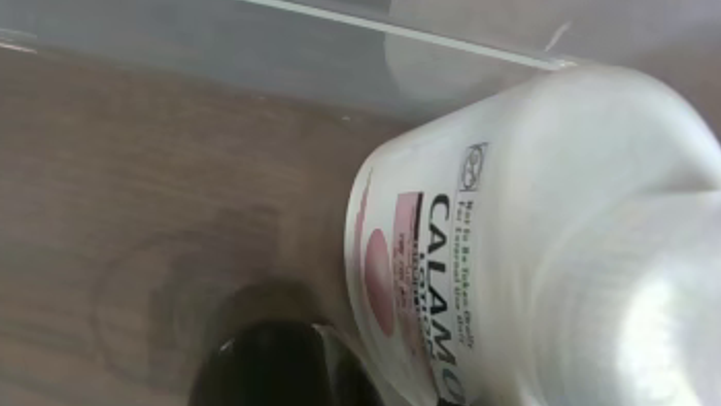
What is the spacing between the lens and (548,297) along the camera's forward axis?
0.073 m

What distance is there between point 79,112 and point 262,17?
5.3 cm

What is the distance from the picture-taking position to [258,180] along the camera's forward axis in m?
0.169

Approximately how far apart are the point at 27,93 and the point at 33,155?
0.62 inches

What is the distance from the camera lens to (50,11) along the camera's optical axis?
0.524 ft

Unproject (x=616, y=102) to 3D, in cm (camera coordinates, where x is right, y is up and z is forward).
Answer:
(2.9, 1.2, 8.2)

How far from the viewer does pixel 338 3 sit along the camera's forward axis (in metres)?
0.174

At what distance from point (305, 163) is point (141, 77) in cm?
4.7

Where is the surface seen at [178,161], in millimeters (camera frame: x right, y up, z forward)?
(-46, 10, 165)

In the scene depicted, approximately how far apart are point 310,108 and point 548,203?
10.2 cm

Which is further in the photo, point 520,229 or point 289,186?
point 289,186

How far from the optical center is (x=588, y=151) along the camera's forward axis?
80mm

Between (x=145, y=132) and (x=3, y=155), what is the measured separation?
37 mm

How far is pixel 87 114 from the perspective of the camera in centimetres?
16.1

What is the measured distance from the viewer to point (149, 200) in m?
0.165

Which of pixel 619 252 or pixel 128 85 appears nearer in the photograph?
pixel 619 252

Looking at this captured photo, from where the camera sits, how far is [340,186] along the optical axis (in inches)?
6.75

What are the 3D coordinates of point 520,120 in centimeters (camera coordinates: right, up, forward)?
(1.9, 1.0, 8.3)

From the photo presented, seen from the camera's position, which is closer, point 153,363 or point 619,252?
point 619,252

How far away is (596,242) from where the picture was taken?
72 millimetres

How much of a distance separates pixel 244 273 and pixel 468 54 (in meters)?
0.079
